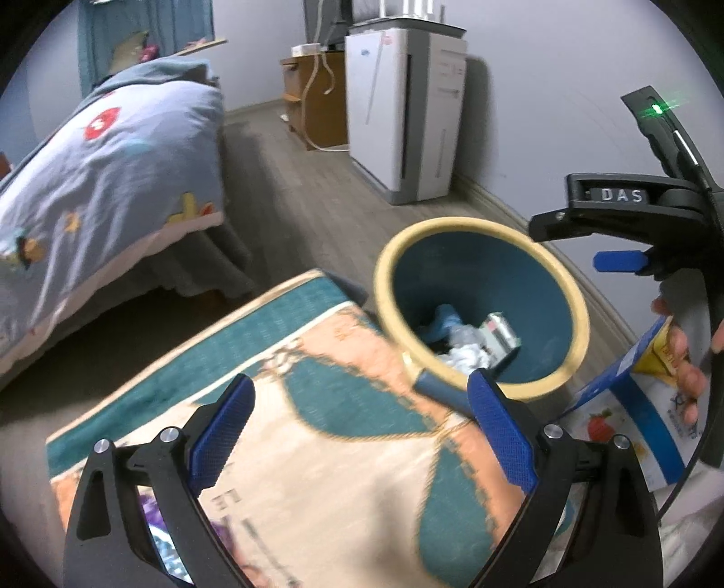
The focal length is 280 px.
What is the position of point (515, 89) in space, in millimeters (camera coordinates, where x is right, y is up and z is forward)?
(414, 570, 508)

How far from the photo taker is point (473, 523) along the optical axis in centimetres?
15.8

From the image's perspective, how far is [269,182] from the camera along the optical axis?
1.004m

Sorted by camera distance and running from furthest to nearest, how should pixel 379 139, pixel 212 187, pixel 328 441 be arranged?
pixel 379 139, pixel 212 187, pixel 328 441

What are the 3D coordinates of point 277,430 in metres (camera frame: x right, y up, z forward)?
(-0.075, -0.116, 0.218)

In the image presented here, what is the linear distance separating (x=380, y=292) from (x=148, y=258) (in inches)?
15.61

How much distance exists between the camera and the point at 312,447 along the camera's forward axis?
0.210m

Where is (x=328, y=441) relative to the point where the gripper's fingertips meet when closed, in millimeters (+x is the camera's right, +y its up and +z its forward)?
(-28, -86, 83)

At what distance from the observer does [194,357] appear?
0.258 metres

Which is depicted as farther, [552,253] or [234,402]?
[552,253]

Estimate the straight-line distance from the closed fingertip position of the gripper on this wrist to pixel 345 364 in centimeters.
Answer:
13.1

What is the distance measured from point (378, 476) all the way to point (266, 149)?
60.56 inches

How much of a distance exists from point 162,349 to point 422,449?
605 millimetres

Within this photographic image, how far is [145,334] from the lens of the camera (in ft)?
1.782

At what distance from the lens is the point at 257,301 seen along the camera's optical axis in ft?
1.001

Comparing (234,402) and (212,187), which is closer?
(234,402)

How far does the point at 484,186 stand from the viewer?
2.638ft

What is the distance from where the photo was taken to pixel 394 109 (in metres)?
0.625

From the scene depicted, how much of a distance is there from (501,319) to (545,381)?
0.706 ft

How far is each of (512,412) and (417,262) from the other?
0.980 feet

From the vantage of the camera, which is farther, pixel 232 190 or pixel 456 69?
pixel 232 190

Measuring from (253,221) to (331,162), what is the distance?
0.503 metres

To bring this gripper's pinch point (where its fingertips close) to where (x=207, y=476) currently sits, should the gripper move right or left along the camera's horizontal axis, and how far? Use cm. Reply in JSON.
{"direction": "left", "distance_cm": 4.7}

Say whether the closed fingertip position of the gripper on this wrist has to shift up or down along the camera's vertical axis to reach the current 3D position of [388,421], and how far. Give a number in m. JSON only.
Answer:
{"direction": "down", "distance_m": 0.071}

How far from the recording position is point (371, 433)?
8.56 inches

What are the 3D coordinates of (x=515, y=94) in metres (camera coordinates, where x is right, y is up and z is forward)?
(0.415, 0.556, 0.518)

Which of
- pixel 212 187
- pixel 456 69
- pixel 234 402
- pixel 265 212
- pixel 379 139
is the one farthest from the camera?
pixel 265 212
